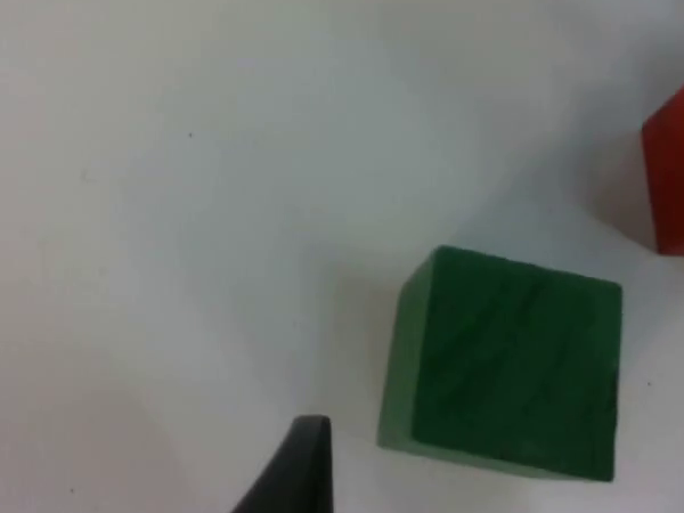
Query: What depth does the camera see the surface at column 201, row 95 at? [inches]
Result: 9.3 inches
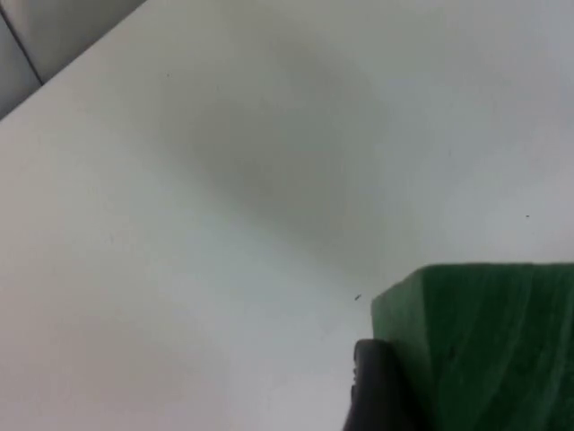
Query: What depth does the camera see the surface at column 478, row 365 at? [inches]
Result: 3.3 inches
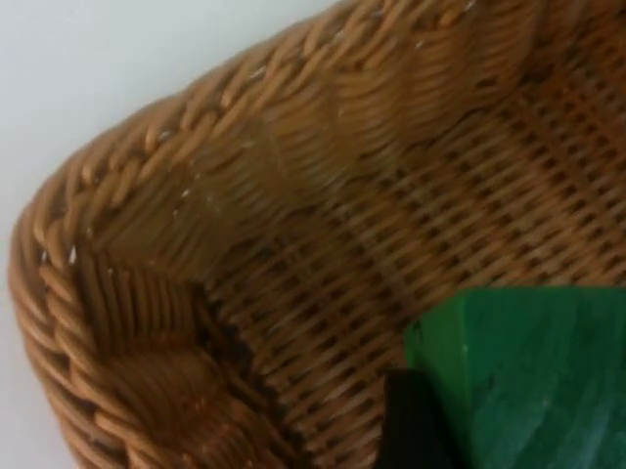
Query: What depth does the camera see the surface at column 335, row 447 at? [inches]
Result: 7.1 inches
